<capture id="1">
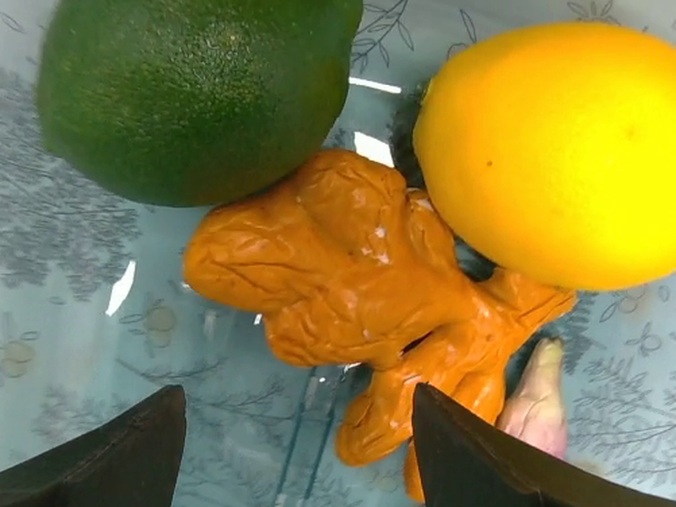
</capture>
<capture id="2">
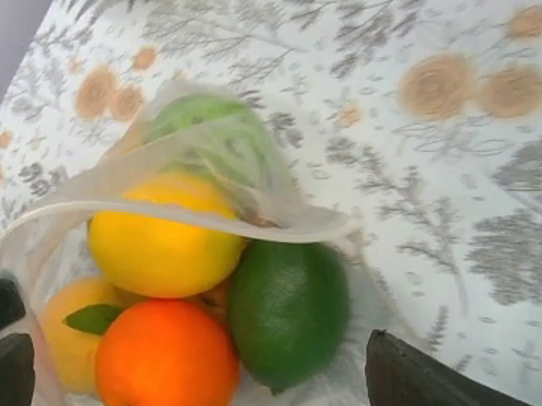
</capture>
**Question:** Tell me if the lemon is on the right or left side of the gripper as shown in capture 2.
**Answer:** left

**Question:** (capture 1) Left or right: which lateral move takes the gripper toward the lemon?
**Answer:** right

